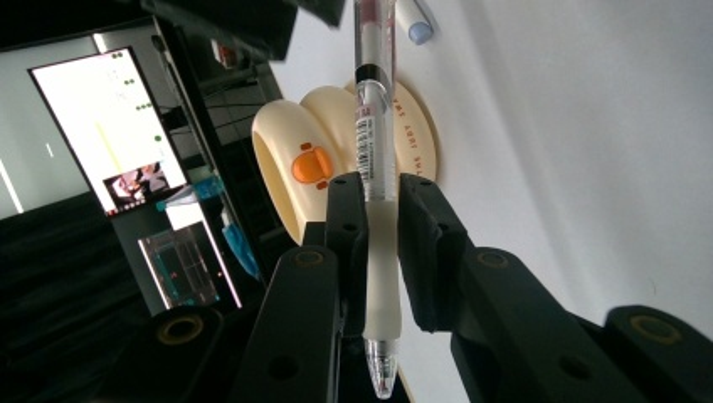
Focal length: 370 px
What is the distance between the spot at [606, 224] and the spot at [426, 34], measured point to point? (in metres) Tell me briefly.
That's roughly 0.127 m.
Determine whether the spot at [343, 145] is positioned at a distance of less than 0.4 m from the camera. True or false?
True.
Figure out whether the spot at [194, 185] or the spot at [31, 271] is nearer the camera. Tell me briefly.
It's the spot at [194, 185].
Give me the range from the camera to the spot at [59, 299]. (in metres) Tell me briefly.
It's roughly 2.133 m from the lens.
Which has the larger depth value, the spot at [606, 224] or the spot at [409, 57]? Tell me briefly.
Looks like the spot at [409, 57].
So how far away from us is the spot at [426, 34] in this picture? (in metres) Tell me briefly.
Around 0.195 m.
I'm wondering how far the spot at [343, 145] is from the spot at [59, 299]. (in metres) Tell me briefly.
That's roughly 2.668 m.
